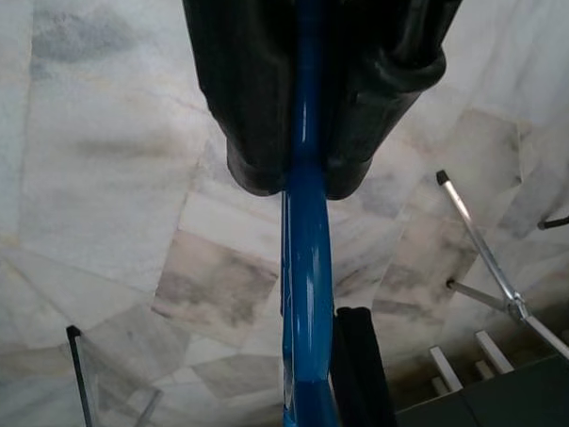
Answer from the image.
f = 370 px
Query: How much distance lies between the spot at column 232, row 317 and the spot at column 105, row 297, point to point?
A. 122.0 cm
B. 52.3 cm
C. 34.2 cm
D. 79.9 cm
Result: C
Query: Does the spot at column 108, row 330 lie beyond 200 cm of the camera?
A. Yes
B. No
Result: B
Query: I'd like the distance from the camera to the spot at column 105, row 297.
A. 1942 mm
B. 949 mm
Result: B
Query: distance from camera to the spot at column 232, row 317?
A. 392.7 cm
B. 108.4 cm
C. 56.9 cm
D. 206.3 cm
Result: B
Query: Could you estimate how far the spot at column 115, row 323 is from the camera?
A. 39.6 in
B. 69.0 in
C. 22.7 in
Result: A
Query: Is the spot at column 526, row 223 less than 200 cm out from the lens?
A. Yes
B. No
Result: A
